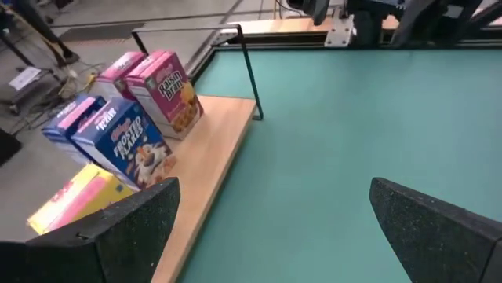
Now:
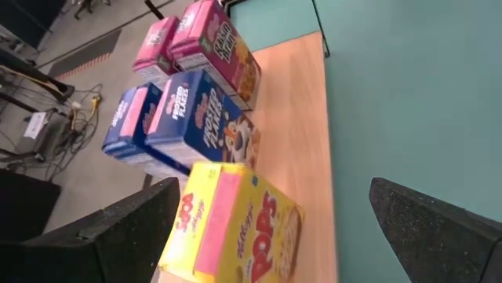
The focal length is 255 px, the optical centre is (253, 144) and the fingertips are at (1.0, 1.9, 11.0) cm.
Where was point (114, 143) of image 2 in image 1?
[52, 129]
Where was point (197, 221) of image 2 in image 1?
[66, 200]
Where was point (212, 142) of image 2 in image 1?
[122, 154]
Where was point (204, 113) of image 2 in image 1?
[122, 132]
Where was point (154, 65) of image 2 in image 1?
[111, 83]
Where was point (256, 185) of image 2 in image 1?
[120, 191]
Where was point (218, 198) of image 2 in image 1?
[85, 190]
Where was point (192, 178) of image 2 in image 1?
[80, 173]
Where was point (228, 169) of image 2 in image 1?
[101, 174]
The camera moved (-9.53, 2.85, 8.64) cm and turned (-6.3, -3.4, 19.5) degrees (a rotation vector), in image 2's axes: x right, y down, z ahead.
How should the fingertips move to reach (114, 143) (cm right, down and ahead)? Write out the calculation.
Same point in image 1: (52, 129)
Lens distortion: small, but there's too little parallax to triangulate reliably
Estimated depth ≈ 22.7 cm
Right of the camera = (x - centre x) * depth / focal length = (114 - 253) * 22.7 / 255 = -12.4 cm
Down from the camera = (y - centre y) * depth / focal length = (143 - 144) * 22.7 / 255 = -0.1 cm
From the fingertips = (right, down, depth) - fingertips = (-12.4, -0.1, 22.7) - (1.0, 1.9, 11.0) = (-13.4, -2.0, 11.7) cm
Would the fingertips close on that exact spot? no
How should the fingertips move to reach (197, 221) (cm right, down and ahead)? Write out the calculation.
Same point in image 1: (66, 200)
Lens distortion: small
Corrected for the turn = (66, 200) rotated by (6.3, 3.4, -19.5) degrees = (116, 223)
Disparity in x = 116 - 197 = -81 px
Pixels from centre = 116 - 253 = -137 px
Depth = (focal length * move right - pixels from centre * move ahead) / disparity = (255 * (-9.53) - (-137) * 8.64) / (-81) = (-2430.15 - (-1183.68)) / (-81) = -1246.47 / (-81) = 15.4 cm
Right of the camera = (x - centre x) * depth / focal length = (197 - 253) * 15.4 / 255 = -3.4 cm
Down from the camera = (y - centre y) * depth / focal length = (221 - 144) * 15.4 / 255 = 4.7 cm
From the fingertips = (right, down, depth) - fingertips = (-3.4, 4.7, 15.4) - (1.0, 1.9, 11.0) = (-4.4, 2.8, 4.4) cm
Would the fingertips close on that exact spot? no
